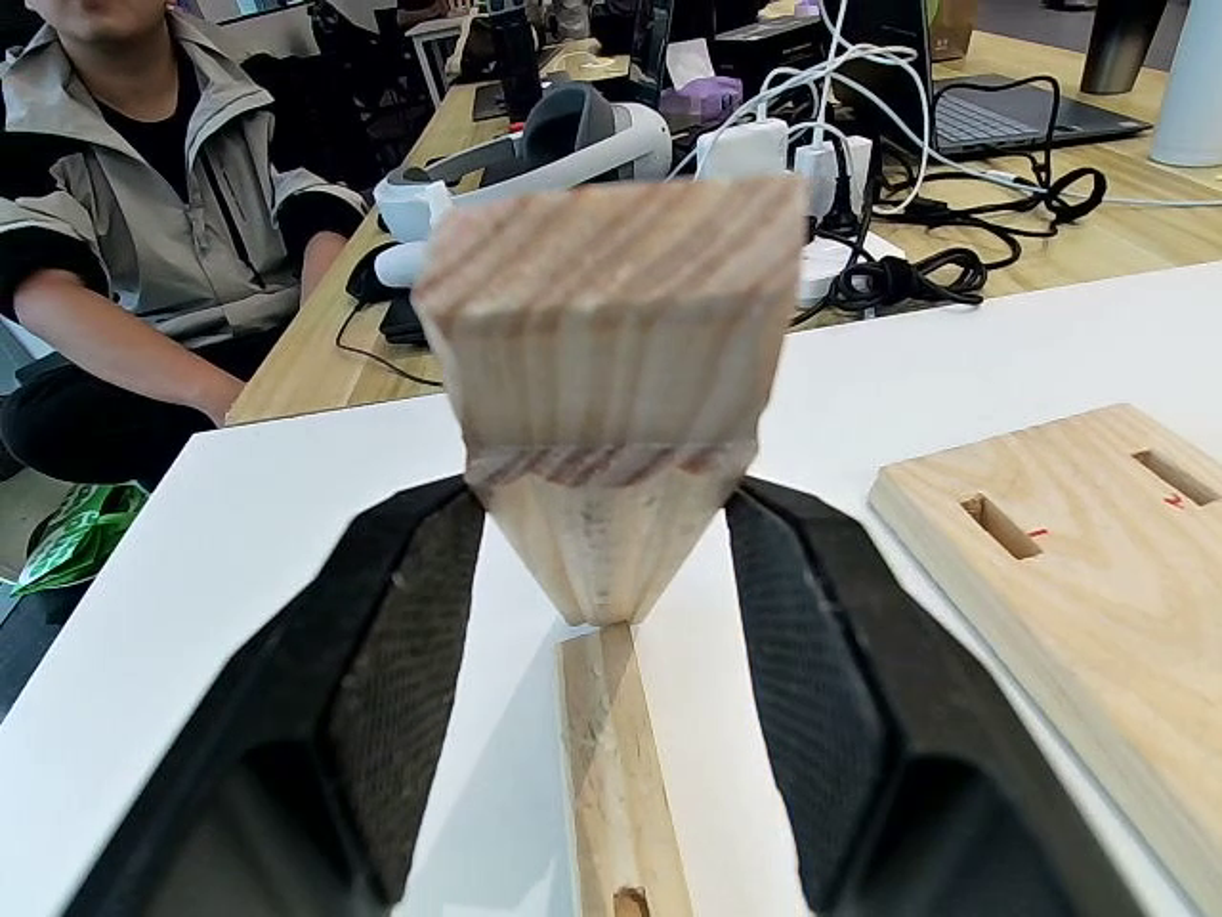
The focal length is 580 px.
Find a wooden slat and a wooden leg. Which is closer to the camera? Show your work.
Wooden slat: pixel (1072, 533), depth ≈ 24.1 cm
Wooden leg: pixel (631, 868), depth ≈ 18.0 cm
Compare the depths: 18.0 < 24.1
Answer: wooden leg
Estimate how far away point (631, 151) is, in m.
0.540
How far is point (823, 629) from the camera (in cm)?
6.1
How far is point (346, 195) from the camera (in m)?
0.838
